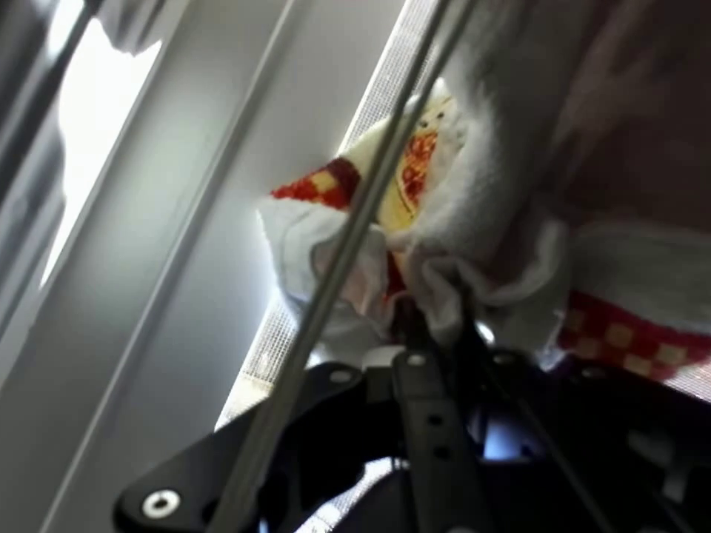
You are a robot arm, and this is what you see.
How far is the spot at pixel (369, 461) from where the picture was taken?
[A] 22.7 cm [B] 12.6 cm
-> [B]
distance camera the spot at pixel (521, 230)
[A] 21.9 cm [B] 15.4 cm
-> [B]
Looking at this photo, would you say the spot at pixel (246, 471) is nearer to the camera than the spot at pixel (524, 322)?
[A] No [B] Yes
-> [B]
